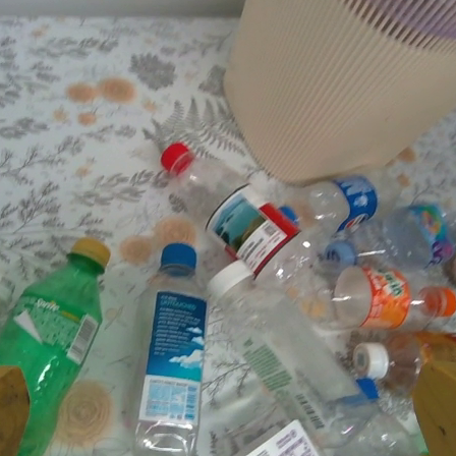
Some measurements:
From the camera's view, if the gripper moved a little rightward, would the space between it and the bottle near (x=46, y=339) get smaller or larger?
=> Larger.
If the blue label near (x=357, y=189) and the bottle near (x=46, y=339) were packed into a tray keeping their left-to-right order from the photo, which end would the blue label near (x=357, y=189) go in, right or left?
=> Right.
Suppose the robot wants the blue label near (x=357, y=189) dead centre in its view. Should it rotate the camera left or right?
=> Right.
